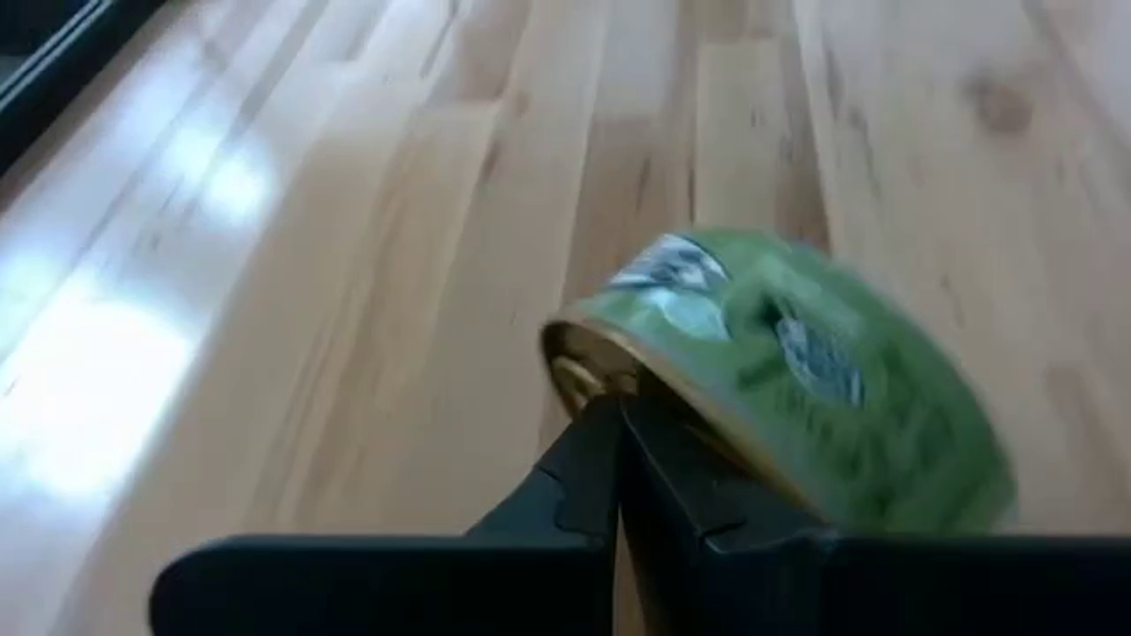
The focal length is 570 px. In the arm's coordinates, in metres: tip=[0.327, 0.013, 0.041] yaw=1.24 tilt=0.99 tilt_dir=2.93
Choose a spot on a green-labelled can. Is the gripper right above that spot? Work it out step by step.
Green-labelled can: at (796, 370)
Going straight down, the gripper lands at: (621, 422)
Gap right in the image ≈ 0.025 m
Gap up in the image ≈ -0.009 m, after correcting for the viewing angle (in raw pixels, the point is above the landing spot)
Image right, in the arm's axes = (cos(yaw), sin(yaw)) = (cos(1.24), sin(1.24)) = (0.325, 0.946)
Image up, in the arm's axes = (-sin(yaw), cos(yaw)) = (-0.946, 0.325)
Move = gap right · image right + gap up · image up = 0.025 · (0.325, 0.946) + (-0.009) · (-0.946, 0.325) = (0.017, 0.021) m
Target = tip + move = (0.327, 0.013) + (0.017, 0.021) = (0.344, 0.034) m
Distance to move = √(0.017² + 0.021²) = 0.027 m
Lined up (within 0.02 m)? 0.027 ≥ 0.02, so no
